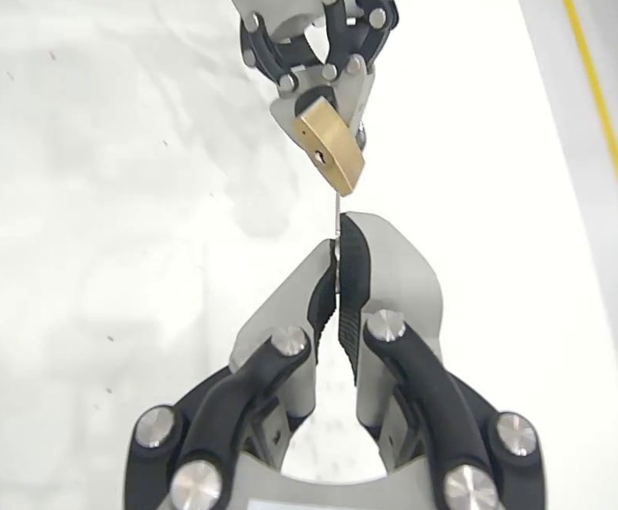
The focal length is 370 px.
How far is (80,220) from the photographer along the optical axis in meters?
0.27

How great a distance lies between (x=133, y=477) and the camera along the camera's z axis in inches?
2.79

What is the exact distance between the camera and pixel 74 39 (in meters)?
0.28

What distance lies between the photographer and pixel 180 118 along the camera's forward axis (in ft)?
0.97

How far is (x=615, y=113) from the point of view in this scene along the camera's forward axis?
73.03 inches

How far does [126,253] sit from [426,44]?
370 millimetres

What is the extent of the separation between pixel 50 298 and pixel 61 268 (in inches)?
0.83

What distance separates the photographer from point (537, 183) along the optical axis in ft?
1.38

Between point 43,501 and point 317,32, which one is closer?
point 43,501

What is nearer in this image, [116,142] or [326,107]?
[326,107]

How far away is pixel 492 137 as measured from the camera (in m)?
0.41

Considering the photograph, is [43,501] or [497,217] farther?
[497,217]

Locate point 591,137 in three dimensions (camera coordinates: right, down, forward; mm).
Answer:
(1433, -589, 1741)

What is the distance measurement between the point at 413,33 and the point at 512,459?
431mm

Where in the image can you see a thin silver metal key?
(337, 217)

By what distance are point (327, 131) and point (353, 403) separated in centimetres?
22.2

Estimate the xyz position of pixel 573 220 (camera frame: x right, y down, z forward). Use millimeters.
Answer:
(327, -42, 434)

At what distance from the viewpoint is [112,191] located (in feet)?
0.90

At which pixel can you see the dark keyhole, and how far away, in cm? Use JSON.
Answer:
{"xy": [324, 157], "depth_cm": 18.8}
